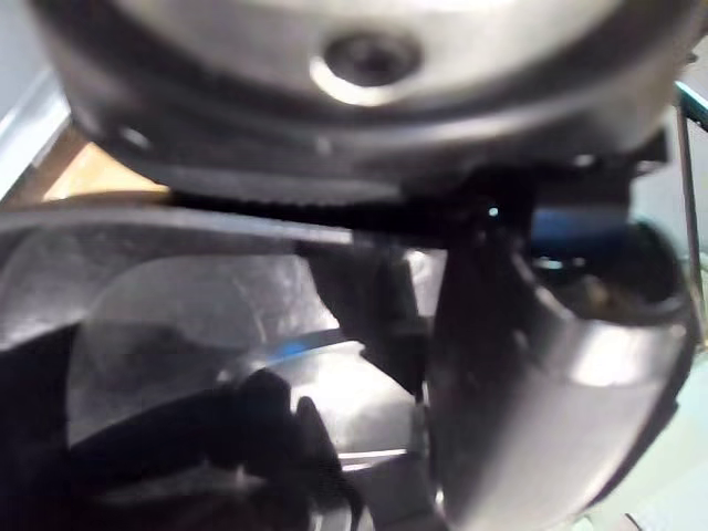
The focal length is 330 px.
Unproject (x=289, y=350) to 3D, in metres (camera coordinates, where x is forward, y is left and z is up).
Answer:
(0.099, 0.024, -0.020)

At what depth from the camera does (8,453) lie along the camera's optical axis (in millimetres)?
80

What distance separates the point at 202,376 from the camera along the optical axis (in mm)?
92

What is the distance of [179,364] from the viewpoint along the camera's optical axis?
3.60 inches

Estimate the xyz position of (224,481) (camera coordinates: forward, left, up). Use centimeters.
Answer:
(8.6, 3.8, -5.2)

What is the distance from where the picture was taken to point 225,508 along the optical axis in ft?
0.266

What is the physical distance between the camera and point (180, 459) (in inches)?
3.51

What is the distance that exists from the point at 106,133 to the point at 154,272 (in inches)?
1.72

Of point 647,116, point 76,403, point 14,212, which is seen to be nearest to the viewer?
point 647,116

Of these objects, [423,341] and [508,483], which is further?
[423,341]

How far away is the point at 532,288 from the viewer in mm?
42

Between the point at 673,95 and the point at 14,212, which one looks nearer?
the point at 673,95

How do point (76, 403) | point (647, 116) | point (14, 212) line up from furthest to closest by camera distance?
point (76, 403), point (14, 212), point (647, 116)

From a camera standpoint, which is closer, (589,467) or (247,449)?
(589,467)

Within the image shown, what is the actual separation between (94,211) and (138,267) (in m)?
0.016

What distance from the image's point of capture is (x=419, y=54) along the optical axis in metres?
0.036

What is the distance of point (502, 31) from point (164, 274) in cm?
8.4

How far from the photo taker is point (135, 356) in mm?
90

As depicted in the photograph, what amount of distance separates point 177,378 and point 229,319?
23mm

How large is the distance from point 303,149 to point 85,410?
10.2 centimetres

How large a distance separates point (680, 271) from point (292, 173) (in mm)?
55

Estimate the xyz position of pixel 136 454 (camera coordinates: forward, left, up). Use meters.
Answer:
(0.090, 0.064, -0.047)

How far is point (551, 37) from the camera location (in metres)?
0.035
